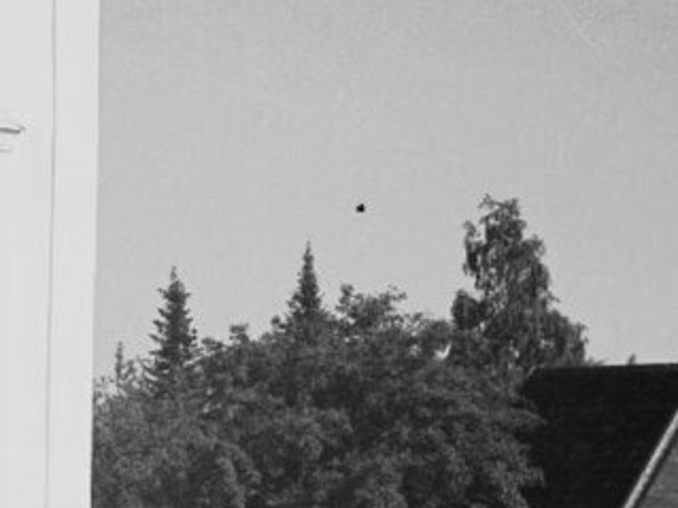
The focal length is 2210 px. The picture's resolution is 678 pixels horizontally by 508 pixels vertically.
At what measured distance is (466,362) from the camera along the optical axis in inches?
1534

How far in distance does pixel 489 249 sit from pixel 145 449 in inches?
1001

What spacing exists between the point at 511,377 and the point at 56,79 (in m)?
23.1

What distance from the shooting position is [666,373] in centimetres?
3377

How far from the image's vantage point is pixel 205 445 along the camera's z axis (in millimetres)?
33214

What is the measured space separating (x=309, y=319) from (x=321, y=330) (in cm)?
348

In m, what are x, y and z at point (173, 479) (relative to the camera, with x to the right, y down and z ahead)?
(-2.53, 3.44, 33.62)

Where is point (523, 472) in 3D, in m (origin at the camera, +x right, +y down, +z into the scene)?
(2.71, 3.21, 32.62)

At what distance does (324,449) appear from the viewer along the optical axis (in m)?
32.7

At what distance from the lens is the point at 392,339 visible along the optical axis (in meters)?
33.7

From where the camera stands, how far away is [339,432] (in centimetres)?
3244

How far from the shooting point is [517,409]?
1341 inches

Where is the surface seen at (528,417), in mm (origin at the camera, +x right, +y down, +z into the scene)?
(2850, 2474, 33607)

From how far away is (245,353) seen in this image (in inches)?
1451

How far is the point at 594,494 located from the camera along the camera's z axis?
3274 cm
